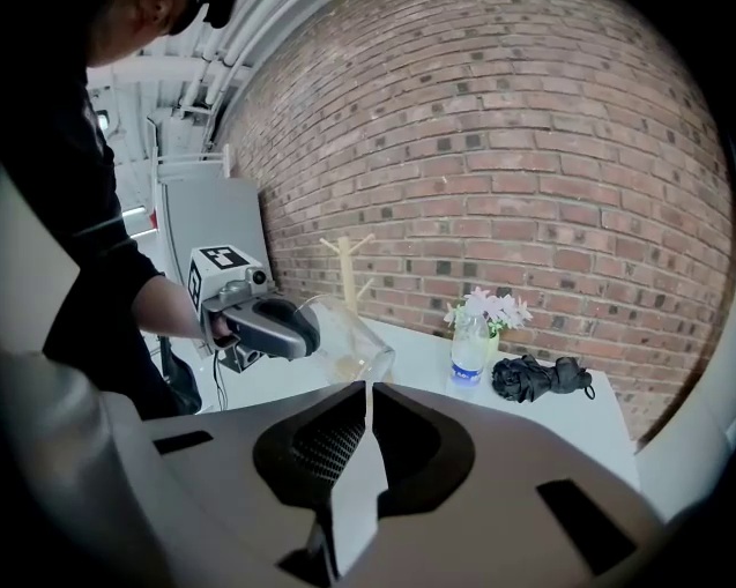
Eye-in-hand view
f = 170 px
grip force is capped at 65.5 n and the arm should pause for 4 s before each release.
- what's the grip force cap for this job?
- the grip force is capped at 65.5 n.
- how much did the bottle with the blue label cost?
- i can't tell the price of the bottle from a photo.
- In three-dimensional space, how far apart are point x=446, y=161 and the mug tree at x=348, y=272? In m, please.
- approximately 0.421 metres
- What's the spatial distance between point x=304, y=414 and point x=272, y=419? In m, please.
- approximately 0.014 metres
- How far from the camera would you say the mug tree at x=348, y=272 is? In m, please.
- approximately 0.319 metres
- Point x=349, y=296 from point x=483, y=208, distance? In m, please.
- approximately 0.415 metres
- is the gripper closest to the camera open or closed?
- it looks closed around a thin, pale object.
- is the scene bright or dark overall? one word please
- bright
